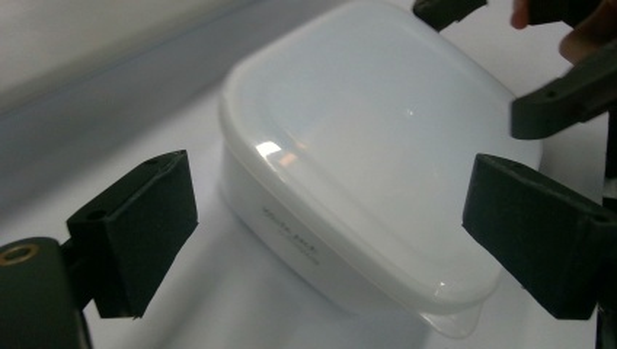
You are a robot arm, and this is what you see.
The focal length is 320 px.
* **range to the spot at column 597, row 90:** 10.7 centimeters
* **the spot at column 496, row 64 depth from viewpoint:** 28.8 centimeters
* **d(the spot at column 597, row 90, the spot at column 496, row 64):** 20.9 centimeters
